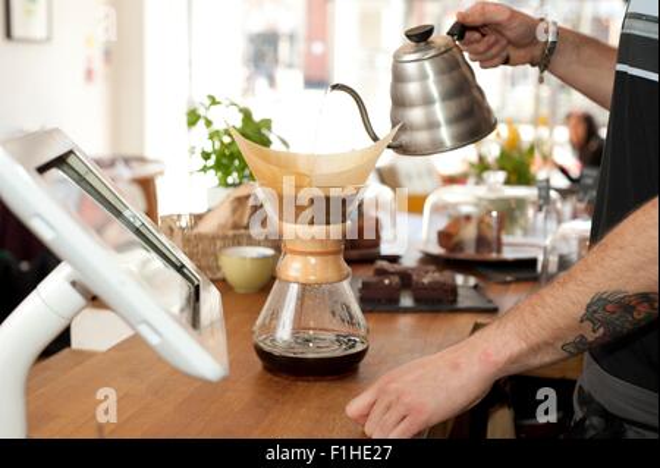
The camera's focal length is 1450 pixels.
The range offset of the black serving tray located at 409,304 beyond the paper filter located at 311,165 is 0.32 metres.
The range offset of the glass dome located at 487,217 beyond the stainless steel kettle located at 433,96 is 0.50 metres.
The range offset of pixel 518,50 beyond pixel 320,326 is 0.34 metres.
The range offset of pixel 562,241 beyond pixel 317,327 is 0.47 metres.
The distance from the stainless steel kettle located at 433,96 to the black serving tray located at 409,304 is 0.30 metres.
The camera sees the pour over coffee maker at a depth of 1.65 metres.
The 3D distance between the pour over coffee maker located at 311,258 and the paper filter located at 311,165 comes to 0.11 metres.
